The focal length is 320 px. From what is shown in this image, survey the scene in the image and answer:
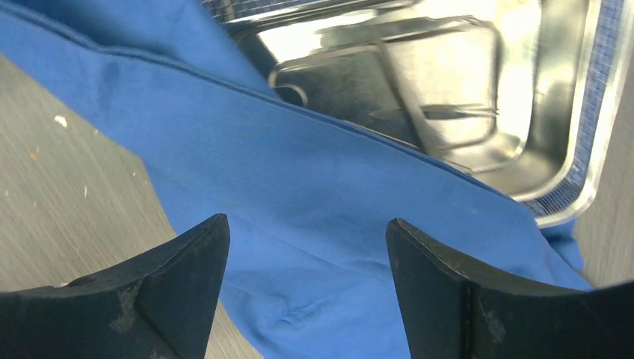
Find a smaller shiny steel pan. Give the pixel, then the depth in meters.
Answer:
(419,97), 0.259 meters

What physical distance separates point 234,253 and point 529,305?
20.4 cm

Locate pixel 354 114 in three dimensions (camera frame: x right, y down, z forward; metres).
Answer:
(0.034, -0.057, 0.263)

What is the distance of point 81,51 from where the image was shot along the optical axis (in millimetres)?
159

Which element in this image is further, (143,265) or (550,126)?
(550,126)

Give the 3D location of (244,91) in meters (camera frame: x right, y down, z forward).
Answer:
(-0.039, -0.052, 0.182)

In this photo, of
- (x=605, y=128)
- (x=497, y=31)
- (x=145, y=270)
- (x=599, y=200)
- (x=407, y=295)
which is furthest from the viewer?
(x=599, y=200)

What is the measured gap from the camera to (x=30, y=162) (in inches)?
10.94

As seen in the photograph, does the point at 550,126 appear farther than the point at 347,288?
No

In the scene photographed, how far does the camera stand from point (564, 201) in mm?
232

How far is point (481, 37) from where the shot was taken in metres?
0.24

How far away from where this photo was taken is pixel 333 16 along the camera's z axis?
0.760 feet

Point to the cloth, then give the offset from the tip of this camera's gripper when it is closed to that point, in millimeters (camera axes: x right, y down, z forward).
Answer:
(336, 217), offset (19, 5, 75)

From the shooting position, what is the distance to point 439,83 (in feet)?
0.83

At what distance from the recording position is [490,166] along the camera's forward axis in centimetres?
28.8

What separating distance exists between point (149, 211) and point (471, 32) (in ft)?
1.02

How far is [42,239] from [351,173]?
12.39 inches

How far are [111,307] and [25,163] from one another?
30.6cm

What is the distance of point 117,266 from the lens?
88 mm

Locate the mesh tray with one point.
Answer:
[594,112]
